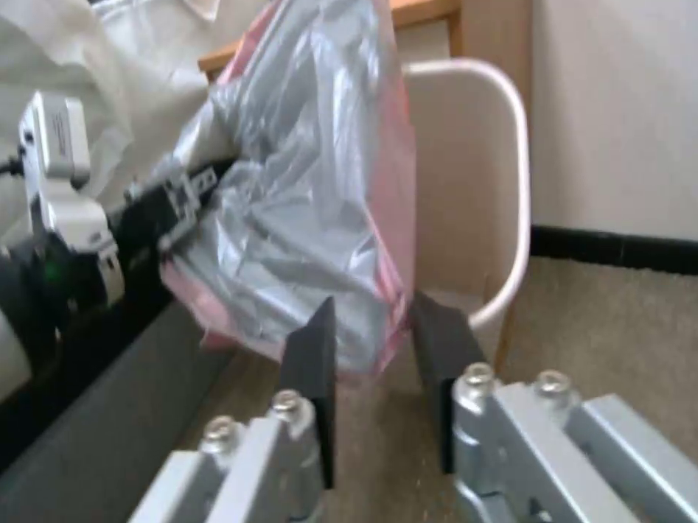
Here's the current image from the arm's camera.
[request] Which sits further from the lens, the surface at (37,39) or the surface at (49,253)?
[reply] The surface at (37,39).
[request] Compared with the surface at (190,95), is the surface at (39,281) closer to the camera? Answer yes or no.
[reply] Yes.
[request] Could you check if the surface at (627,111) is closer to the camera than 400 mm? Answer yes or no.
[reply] No.
